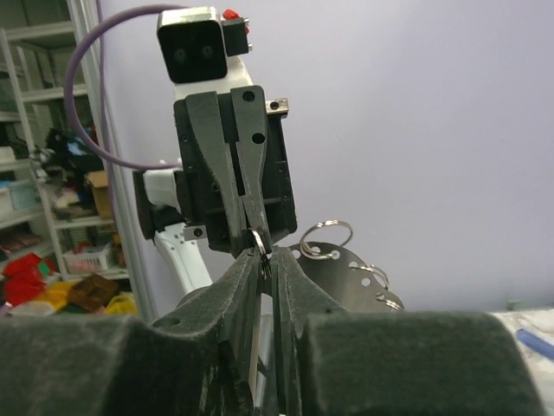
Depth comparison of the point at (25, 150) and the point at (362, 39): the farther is the point at (25, 150).
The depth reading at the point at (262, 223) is 0.159 meters.
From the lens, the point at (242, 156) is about 0.197 meters away.
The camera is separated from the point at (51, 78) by 2.395 meters.
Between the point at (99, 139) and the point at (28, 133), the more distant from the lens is the point at (28, 133).
